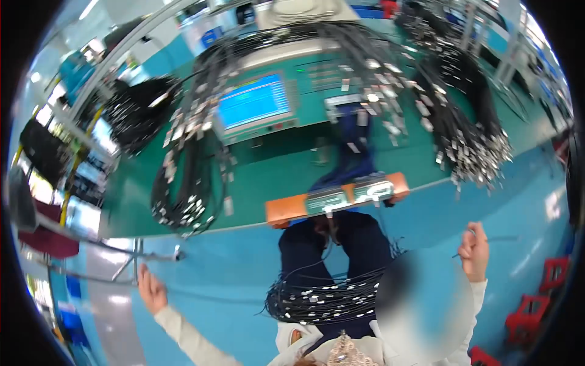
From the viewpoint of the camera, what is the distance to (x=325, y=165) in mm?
457

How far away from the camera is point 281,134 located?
52.0 centimetres

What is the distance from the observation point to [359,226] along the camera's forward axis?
1.859 feet

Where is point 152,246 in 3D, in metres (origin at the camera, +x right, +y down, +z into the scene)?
(-1.027, 0.470, 0.999)

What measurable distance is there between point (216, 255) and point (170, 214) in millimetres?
1093

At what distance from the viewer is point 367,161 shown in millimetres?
423

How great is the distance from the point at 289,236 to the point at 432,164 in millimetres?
468

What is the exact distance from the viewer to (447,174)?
0.39m

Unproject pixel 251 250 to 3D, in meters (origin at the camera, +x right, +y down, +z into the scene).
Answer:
(-0.412, 0.642, 1.632)

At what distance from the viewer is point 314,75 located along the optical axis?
315 millimetres

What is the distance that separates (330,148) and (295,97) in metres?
0.17

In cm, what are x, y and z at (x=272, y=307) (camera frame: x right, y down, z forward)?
(-7.2, 38.9, 47.9)

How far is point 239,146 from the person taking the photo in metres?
0.53

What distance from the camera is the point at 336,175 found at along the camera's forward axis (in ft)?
1.43

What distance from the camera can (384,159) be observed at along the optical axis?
0.42 metres

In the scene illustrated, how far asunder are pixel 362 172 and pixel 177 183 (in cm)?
54.9
